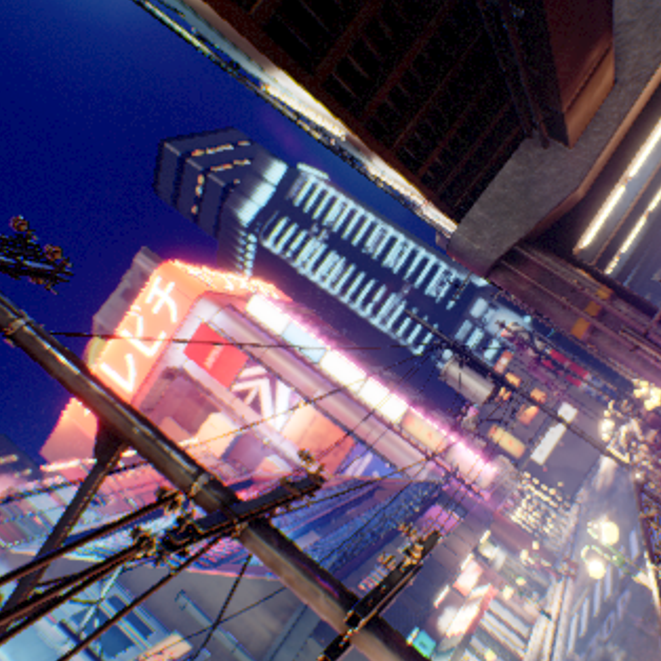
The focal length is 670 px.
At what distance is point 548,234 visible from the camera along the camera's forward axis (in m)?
18.7

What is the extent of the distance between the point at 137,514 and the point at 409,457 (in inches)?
1572

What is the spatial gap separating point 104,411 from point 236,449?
4287 cm

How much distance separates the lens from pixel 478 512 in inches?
1403

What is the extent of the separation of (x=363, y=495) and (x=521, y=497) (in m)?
17.8

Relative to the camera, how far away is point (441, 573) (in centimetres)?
2656

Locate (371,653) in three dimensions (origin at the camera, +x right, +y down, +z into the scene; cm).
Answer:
(28, 186, 406)

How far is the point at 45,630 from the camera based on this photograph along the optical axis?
60.5 ft

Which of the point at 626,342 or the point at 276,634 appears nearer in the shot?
the point at 626,342

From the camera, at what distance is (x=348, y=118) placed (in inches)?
428

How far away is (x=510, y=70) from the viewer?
13.6m

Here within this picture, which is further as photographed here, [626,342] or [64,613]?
[64,613]

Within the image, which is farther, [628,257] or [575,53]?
[628,257]

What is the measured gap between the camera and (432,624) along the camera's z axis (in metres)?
25.2

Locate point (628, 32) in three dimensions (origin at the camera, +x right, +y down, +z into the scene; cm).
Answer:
(812, -812, 1670)

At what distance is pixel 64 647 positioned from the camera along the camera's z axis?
718 inches

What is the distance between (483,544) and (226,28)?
3153cm

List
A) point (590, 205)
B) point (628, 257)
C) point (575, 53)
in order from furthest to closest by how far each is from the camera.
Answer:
point (628, 257) → point (590, 205) → point (575, 53)

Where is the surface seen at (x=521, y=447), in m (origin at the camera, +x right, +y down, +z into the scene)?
(15.90, 9.44, 53.88)

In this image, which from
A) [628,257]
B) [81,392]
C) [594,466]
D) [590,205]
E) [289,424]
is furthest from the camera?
[594,466]

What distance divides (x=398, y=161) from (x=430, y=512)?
86.5 ft

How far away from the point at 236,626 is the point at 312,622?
8.36 ft

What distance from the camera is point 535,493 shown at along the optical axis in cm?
5059
